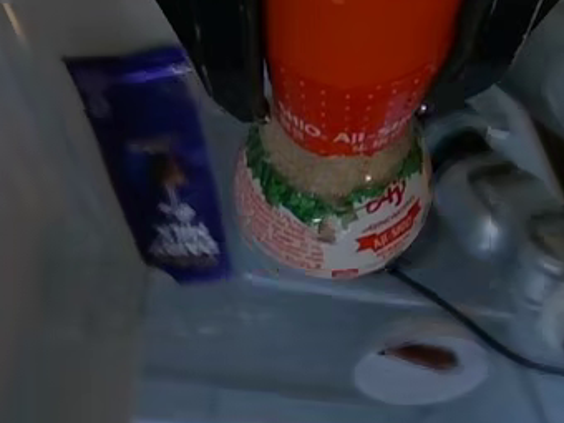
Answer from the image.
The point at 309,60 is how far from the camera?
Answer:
About 7.4 centimeters.
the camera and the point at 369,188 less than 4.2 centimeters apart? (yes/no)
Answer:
no
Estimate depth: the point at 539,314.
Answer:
About 37.6 centimeters from the camera.
